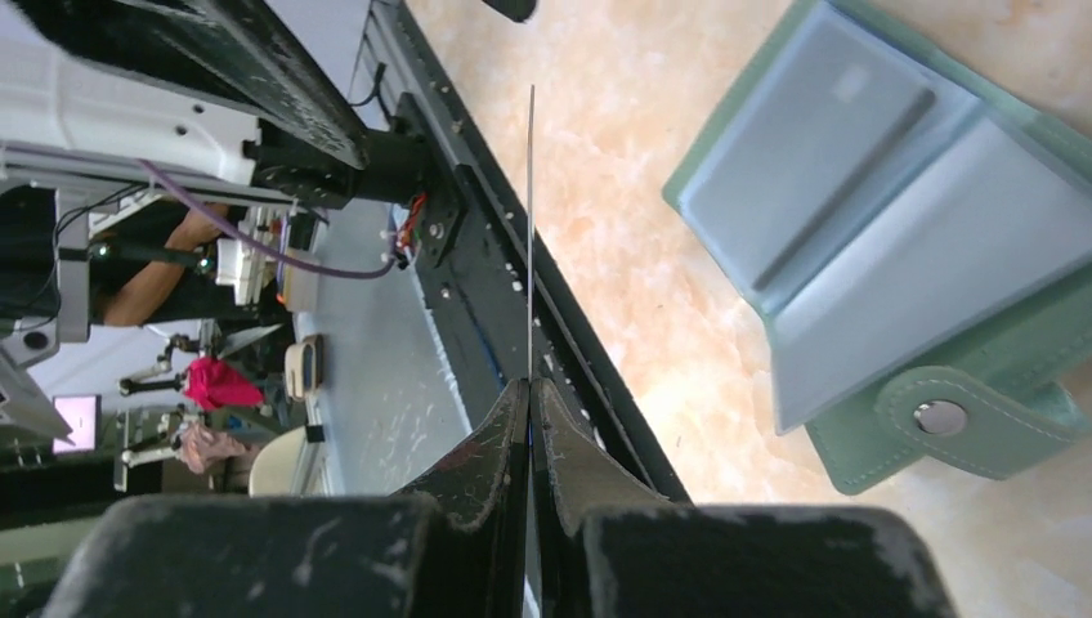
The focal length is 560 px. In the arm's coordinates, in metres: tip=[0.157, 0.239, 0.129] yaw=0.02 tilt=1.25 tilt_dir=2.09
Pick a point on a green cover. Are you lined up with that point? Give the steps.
Green cover: pixel (1029, 335)
Where the gripper would land if lowered vertically: (783, 385)
Offset right in the picture: about 0.082 m
Offset up in the picture: about 0.014 m
Picture right, in the arm's axes = (cos(yaw), sin(yaw)) = (cos(0.02), sin(0.02)) = (1.000, 0.020)
Picture up, in the arm's axes = (-sin(yaw), cos(yaw)) = (-0.020, 1.000)
Move = offset right * picture right + offset up * picture up = 0.082 * (1.000, 0.020) + 0.014 * (-0.020, 1.000) = (0.082, 0.016) m
Goal = tip + move = (0.157, 0.239) + (0.082, 0.016) = (0.239, 0.255) m
Length of the move = sqrt(0.082^2 + 0.016^2) = 0.084 m
Lined up (within 0.02 m)? 0.084 >= 0.02, so no
